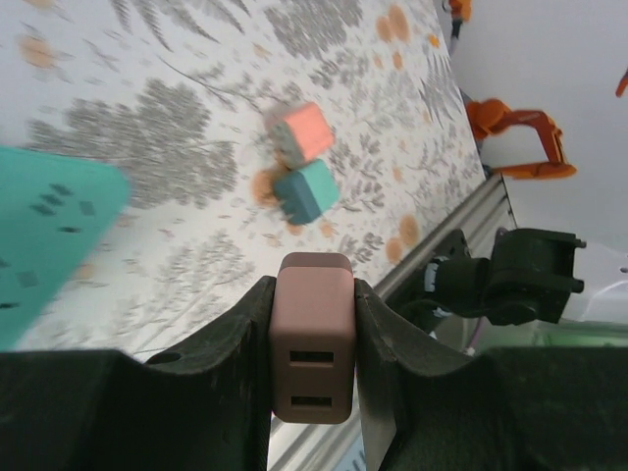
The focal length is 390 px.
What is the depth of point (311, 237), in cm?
34.0
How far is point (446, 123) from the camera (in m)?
0.545
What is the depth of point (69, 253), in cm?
18.4
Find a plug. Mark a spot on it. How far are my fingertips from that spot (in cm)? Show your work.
Where the fingertips would meet: pixel (313, 284), depth: about 14.9 cm
Plug: pixel (312, 319), depth: about 11.2 cm
Forward = object depth - fingertip depth = 11.2 - 14.9 = -3.7 cm
Right of the fingertips: about -0.1 cm
Down from the fingertips: about 0.5 cm
Distance = sqrt(forward^2 + right^2 + down^2) = sqrt((-3.7)^2 + (-0.1)^2 + 0.5^2) = 3.7 cm
